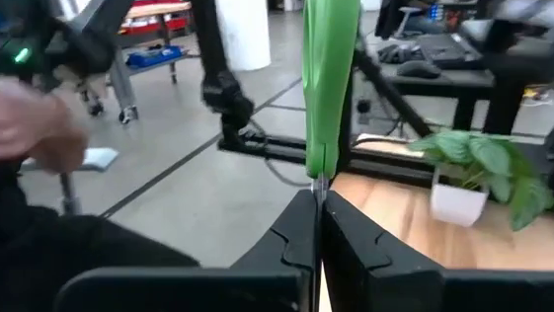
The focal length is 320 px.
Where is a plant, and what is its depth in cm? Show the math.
Pixel: (479, 158)
Endpoints: (470, 189), (507, 140)
Apparent span = sqrt((507 - 470)^2 + (189 - 140)^2) = 61 px
True span: about 8.0 cm
Depth = focal length * true span / apparent span = 320 * 8.0 / 61 = 42.0 cm
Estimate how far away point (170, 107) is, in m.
3.773
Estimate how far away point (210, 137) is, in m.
2.962
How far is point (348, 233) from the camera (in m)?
0.073
